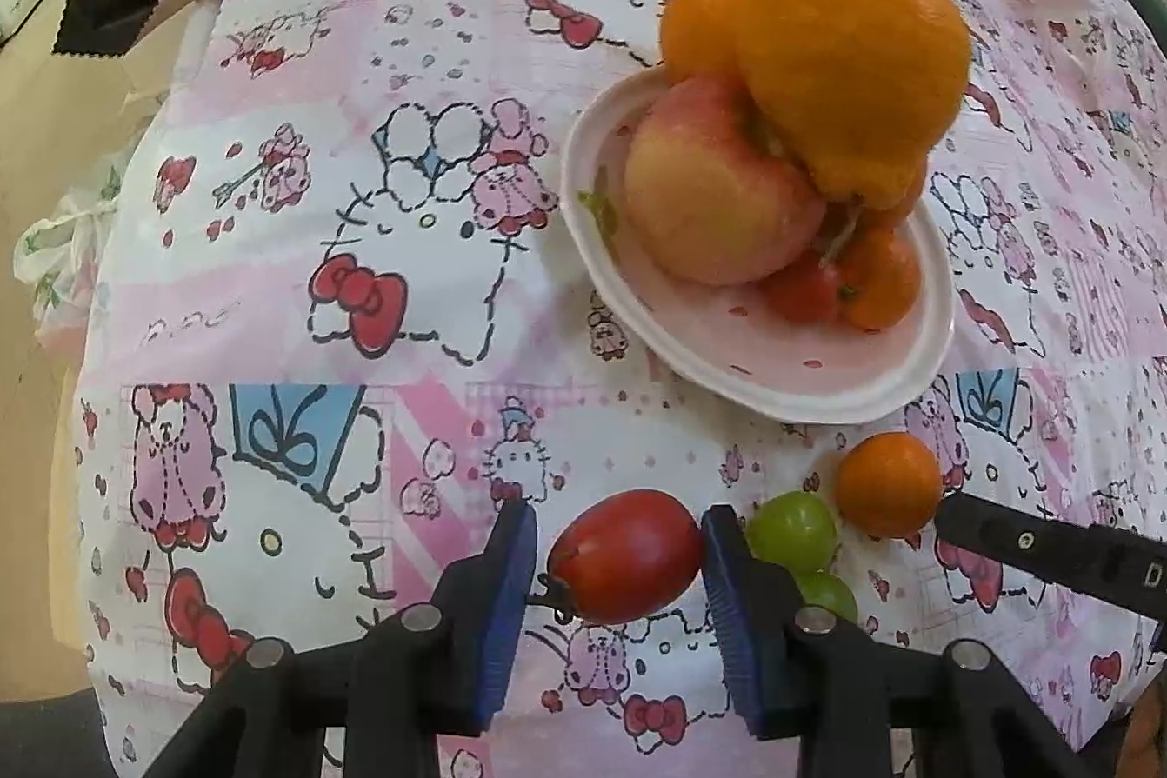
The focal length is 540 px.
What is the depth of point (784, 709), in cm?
6.3
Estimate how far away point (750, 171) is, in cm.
16.6
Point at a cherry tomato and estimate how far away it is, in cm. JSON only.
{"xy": [803, 293], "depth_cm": 20.8}
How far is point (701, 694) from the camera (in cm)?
16.8
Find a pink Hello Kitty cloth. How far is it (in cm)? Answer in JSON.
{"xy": [353, 336], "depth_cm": 17.3}
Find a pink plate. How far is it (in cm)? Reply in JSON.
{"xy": [817, 375], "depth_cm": 21.6}
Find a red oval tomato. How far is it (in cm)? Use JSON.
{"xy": [629, 555], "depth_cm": 11.1}
